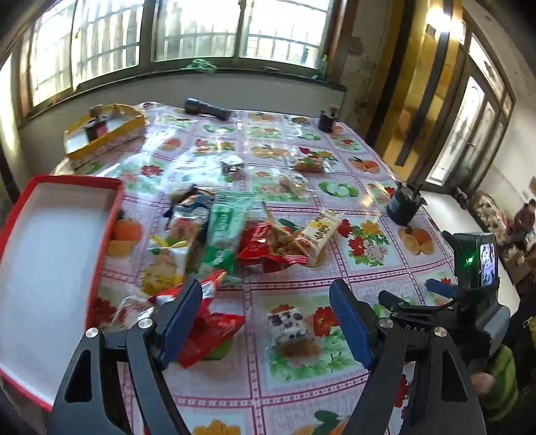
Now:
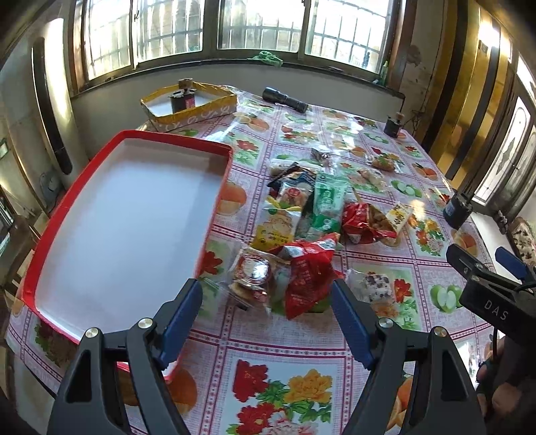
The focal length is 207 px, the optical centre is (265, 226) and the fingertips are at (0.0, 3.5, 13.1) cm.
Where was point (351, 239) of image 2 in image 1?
[252, 269]
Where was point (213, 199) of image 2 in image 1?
[99, 244]
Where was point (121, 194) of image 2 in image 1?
[34, 245]
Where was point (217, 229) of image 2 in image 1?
[110, 274]
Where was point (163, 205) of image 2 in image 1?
[65, 254]
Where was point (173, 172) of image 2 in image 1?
[76, 215]
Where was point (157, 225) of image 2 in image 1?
[60, 276]
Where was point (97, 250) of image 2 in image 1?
[21, 303]
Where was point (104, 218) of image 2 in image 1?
[23, 271]
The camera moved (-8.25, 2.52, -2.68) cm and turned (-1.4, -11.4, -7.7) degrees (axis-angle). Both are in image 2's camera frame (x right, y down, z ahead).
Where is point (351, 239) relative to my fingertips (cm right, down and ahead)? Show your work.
In image 1: (252, 269)
Lens distortion: too large to triangulate
Depth by eye ~ 23.9 cm
Right of the camera ~ 10.6 cm
Down from the camera ~ 1.6 cm
From the fingertips = (right, down, depth) - fingertips = (10.6, 1.6, 23.9) - (0.0, 3.5, 13.1) = (10.6, -1.9, 10.8) cm
Would closing now pinch that exact spot? no
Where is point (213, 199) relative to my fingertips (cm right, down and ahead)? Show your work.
In image 1: (99, 244)
Lens distortion: too large to triangulate
Depth by eye ~ 24.3 cm
Right of the camera ~ -6.3 cm
Down from the camera ~ -3.2 cm
From the fingertips = (right, down, depth) - fingertips = (-6.3, -3.2, 24.3) - (0.0, 3.5, 13.1) = (-6.3, -6.7, 11.2) cm
Would closing now pinch that exact spot? no
